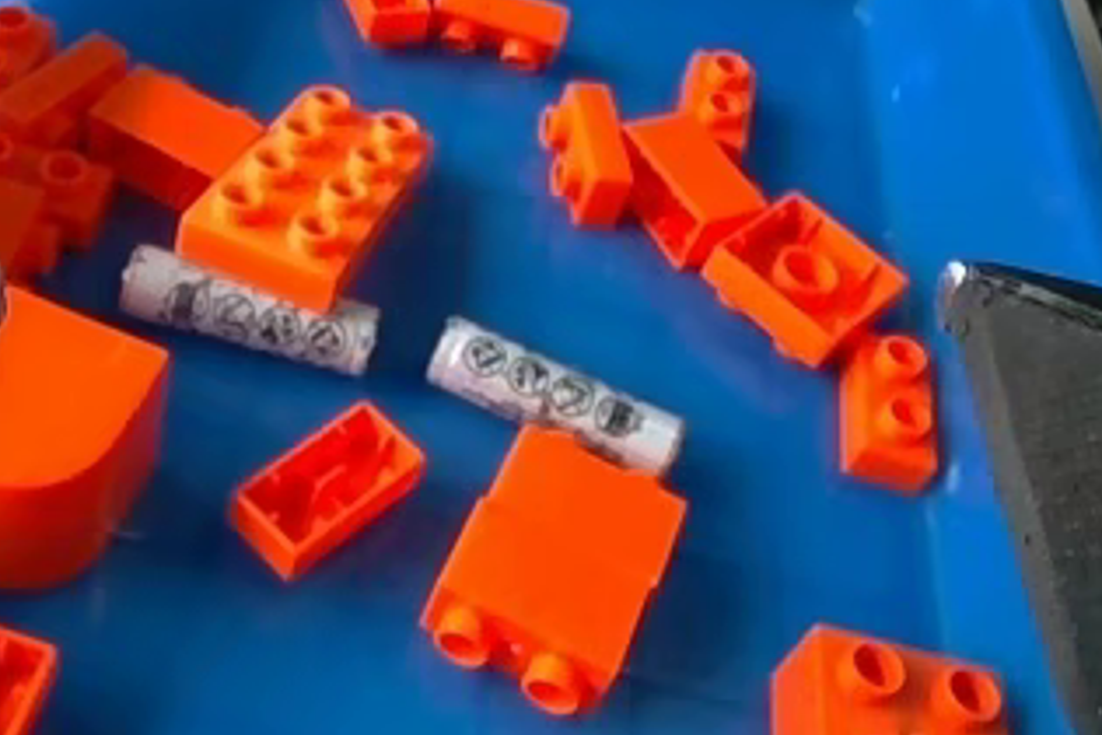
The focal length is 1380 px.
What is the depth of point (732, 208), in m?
0.27
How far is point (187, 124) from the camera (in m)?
0.26
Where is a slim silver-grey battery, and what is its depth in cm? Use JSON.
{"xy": [495, 372], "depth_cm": 23.5}
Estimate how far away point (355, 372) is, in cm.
23.7
